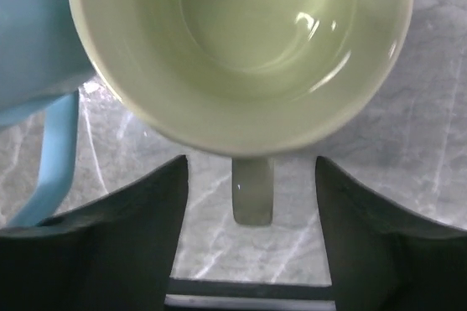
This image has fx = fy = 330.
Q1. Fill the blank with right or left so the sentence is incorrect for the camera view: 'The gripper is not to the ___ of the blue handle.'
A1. right

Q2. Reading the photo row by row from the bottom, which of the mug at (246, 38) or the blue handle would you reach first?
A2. the blue handle

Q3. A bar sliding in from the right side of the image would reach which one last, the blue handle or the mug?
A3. the blue handle

